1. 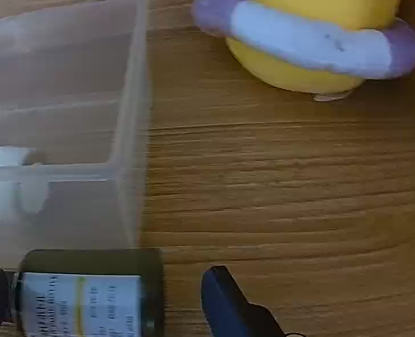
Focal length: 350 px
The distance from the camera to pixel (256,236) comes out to 17 cm.
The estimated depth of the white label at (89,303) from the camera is 10 cm.
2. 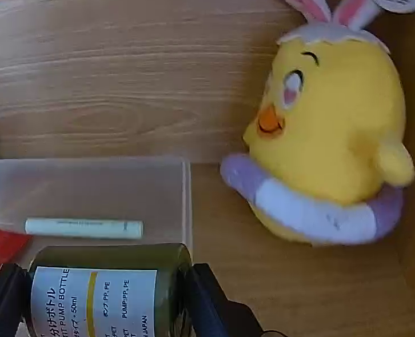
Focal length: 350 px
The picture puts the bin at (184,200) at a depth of 23 cm.
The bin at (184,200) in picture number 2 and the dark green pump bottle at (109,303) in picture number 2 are 14 cm apart.
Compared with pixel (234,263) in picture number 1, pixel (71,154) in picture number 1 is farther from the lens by 5 cm.
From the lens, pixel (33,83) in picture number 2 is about 35 cm away.
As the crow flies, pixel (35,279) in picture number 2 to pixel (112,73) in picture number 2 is 29 cm.
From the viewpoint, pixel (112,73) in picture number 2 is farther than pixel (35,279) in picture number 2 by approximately 25 cm.
